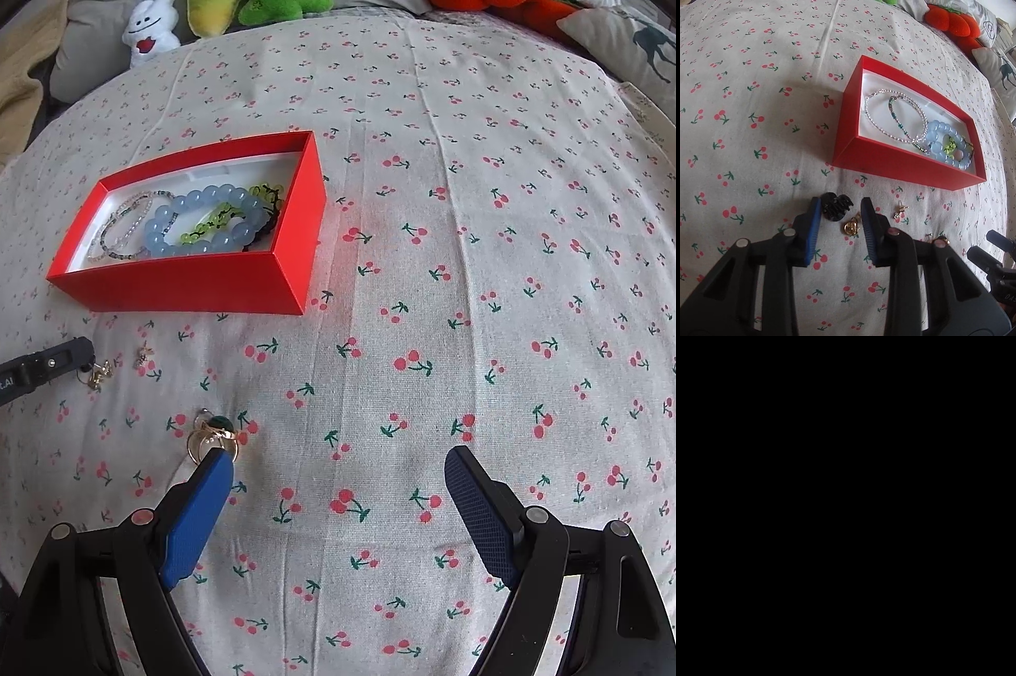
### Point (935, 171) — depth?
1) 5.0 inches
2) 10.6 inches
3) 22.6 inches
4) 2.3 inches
1

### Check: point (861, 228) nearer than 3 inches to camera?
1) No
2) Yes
1

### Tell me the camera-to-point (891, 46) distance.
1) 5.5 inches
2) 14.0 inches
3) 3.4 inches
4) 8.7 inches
4

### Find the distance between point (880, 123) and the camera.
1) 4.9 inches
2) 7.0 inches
1

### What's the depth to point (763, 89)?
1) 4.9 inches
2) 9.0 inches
1

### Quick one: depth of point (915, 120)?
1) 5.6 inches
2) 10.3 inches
1

